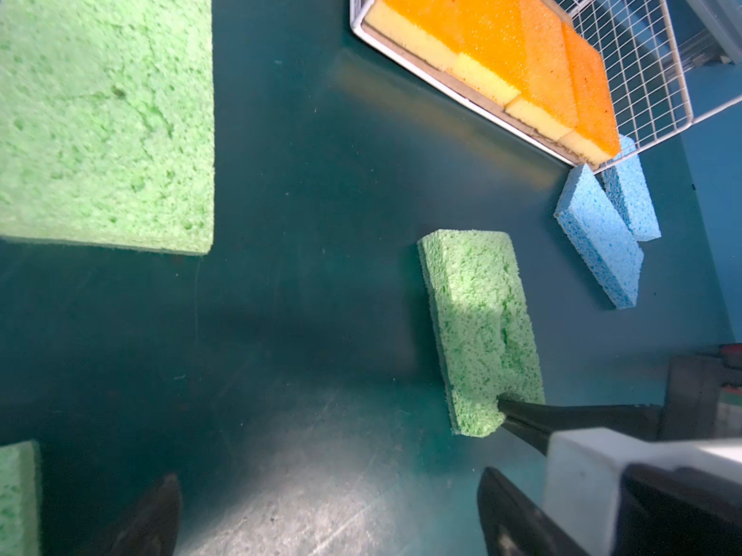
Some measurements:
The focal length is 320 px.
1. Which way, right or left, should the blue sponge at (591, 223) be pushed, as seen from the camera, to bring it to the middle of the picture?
Left
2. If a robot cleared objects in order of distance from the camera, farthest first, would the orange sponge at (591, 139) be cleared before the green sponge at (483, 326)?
Yes
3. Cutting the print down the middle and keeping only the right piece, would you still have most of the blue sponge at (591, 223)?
Yes
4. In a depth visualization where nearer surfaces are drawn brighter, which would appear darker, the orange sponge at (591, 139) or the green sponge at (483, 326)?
The orange sponge
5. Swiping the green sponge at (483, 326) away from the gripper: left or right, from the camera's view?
Right
